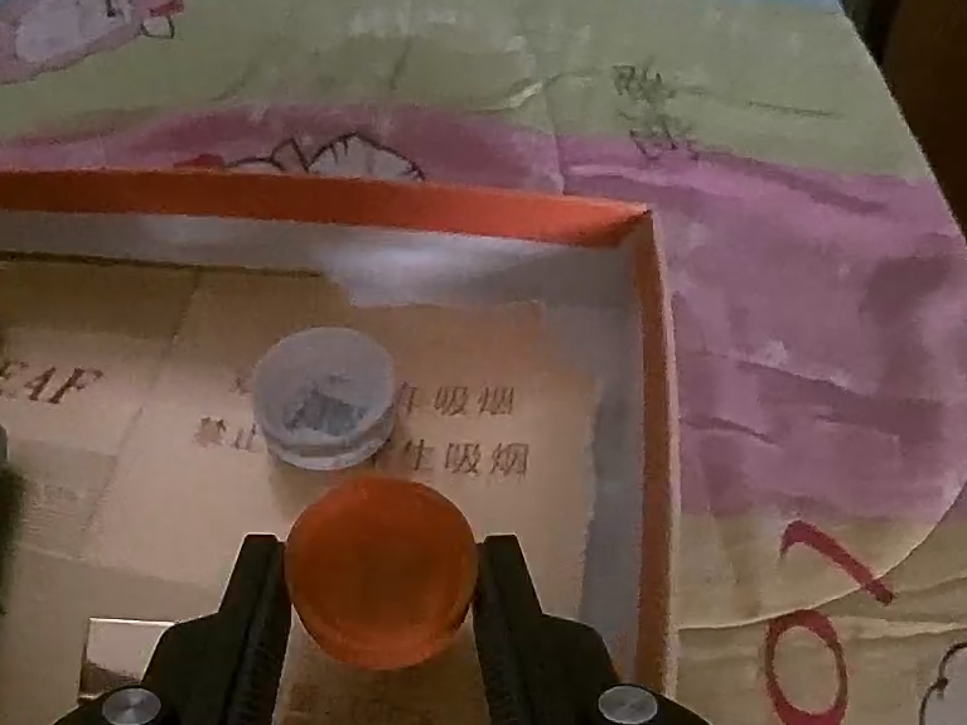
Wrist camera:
Query: is a 1.6 centimeters opening between the fingers too small for the white cap @ (320,383)? Write 1 for yes and 0 for no.
Result: 1
Query: To get the orange cap @ (376,560) onto the white cap @ (320,383), is the required image direction down or up?
Result: up
Query: In which horizontal direction must the white cap @ (320,383) be translated to be centred in the frame?
Result: right
